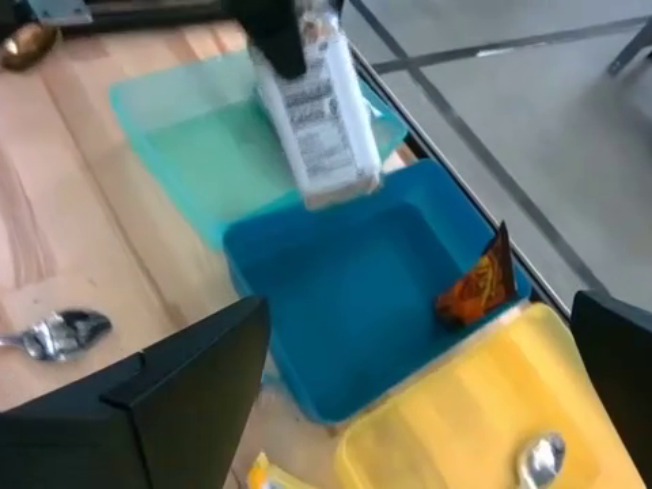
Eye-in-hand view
1. Distance from the end of the fingers to the blue bin at (x=352, y=306), please.
347 mm.
2. How close are the fingertips to the jar at (x=318, y=114), distance-wise?
127 mm.
3. Give me the in-plane correction for aiming the gripper at the spoon at (x=46, y=336).
272 mm left and 127 mm down.
4. Question for the scene: gripper goes 560 mm ahead in its facing direction — is the yellow bin at (x=474, y=408) still beyond it? Answer yes or no.
No.
5. Give me the in-plane correction for aiming the gripper at the yellow bin at (x=474, y=408).
72 mm right and 252 mm down.
6. Distance the end effector must still advance to draw even with the orange packet at (x=478, y=288)?
281 mm.
7. lateral offset of the orange packet at (x=478, y=288) from the gripper fingers?
72 mm right.
